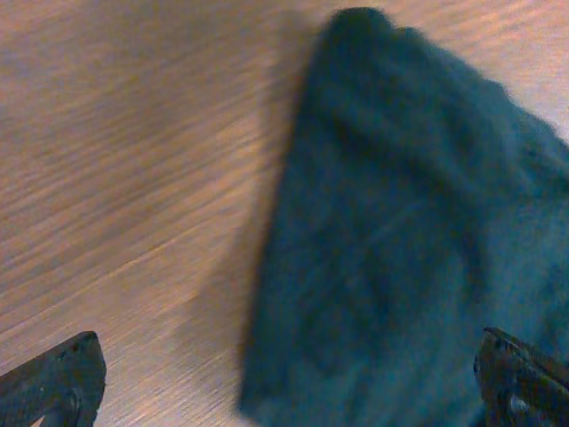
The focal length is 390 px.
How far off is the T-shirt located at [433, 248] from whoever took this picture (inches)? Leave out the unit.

6.9

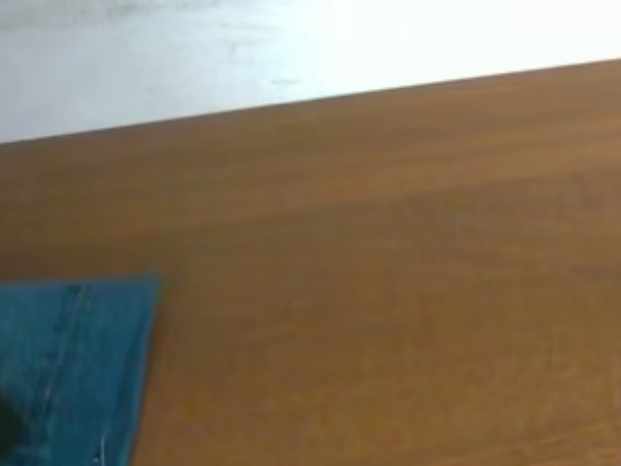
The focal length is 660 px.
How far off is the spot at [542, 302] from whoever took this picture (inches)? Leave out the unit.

18.9

